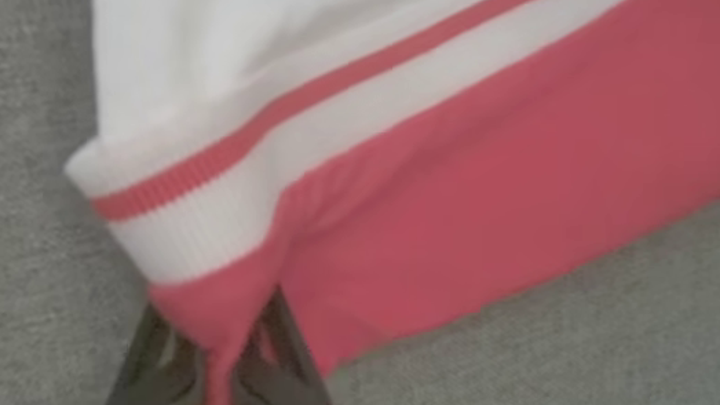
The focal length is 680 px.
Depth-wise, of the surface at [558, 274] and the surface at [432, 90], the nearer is the surface at [432, 90].
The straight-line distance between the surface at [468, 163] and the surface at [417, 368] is 41 millimeters.
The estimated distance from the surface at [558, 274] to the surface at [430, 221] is 32 millimeters.
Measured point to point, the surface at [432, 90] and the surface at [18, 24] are 67 millimeters apart.
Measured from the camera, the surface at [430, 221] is 124 millimeters away.
